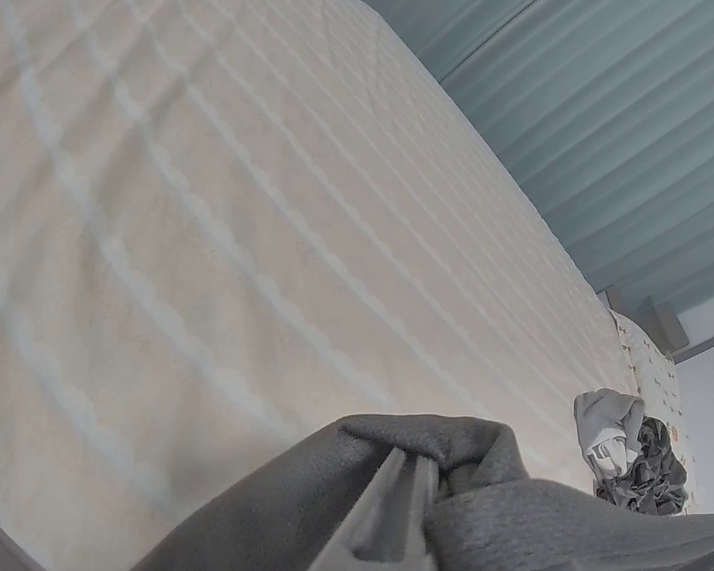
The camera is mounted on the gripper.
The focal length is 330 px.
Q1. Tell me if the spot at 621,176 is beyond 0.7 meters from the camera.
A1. yep

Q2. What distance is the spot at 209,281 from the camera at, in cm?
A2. approx. 24.2 centimeters

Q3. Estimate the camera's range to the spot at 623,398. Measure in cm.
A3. approx. 48.1 centimeters

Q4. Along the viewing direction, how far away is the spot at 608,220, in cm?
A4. approx. 121.6 centimeters

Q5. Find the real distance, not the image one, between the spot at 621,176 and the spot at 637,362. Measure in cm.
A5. approx. 81.5 centimeters

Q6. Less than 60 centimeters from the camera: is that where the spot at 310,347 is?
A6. yep

